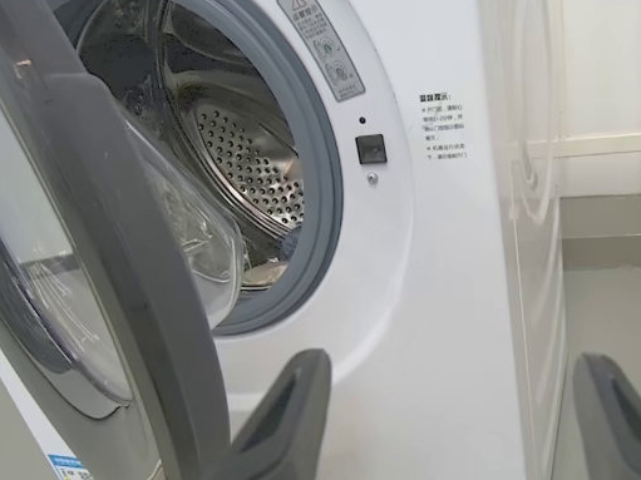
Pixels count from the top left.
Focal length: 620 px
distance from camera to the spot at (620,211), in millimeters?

The depth is 1064 mm.

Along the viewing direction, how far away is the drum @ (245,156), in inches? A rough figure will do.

33 in, roughly.

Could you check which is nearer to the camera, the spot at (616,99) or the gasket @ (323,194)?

That's the gasket @ (323,194).

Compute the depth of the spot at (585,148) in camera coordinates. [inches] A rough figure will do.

41 in from the camera.

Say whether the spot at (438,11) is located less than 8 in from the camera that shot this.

No

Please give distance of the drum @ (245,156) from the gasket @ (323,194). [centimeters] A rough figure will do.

approx 38 cm

